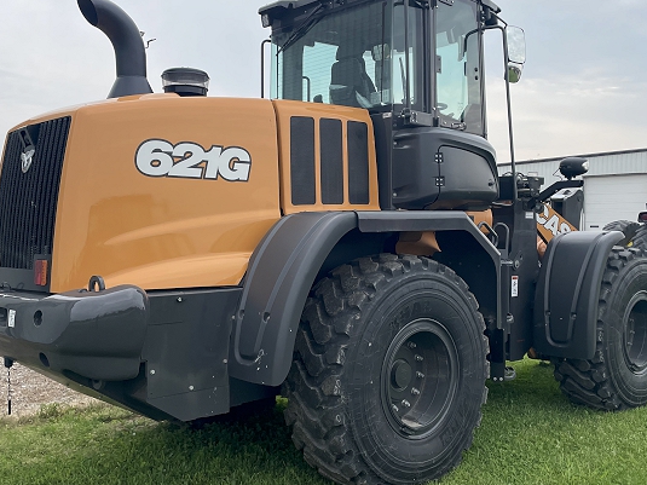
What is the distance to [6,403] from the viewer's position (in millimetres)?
5729

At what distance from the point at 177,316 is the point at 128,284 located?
26 centimetres

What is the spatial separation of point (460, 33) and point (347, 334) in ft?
8.01

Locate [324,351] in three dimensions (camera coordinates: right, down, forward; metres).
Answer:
(0.01, 0.53, 3.42)

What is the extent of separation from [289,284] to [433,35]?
2047 millimetres

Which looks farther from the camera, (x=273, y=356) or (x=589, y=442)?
(x=589, y=442)

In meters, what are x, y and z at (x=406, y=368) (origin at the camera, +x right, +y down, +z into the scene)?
(0.47, 0.70, 3.91)

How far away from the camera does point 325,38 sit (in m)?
4.64

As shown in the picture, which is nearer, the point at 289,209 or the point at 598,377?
the point at 289,209

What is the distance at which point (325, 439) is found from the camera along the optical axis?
3405 mm

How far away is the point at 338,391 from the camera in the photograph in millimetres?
3346

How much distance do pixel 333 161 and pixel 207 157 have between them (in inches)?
31.3

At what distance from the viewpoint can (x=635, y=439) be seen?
433cm

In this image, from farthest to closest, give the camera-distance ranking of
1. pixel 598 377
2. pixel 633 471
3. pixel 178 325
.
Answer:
1. pixel 598 377
2. pixel 633 471
3. pixel 178 325

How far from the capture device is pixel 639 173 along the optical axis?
26.0m

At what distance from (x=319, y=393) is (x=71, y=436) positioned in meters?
2.19

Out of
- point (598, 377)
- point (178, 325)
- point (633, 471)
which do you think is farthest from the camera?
point (598, 377)

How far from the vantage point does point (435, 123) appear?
434cm

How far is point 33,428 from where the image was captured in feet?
16.0

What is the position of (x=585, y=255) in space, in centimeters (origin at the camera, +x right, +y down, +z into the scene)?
(189, 10, 499)

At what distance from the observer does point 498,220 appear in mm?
5111

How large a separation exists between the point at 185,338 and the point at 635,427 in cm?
315

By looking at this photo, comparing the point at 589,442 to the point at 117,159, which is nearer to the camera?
the point at 117,159
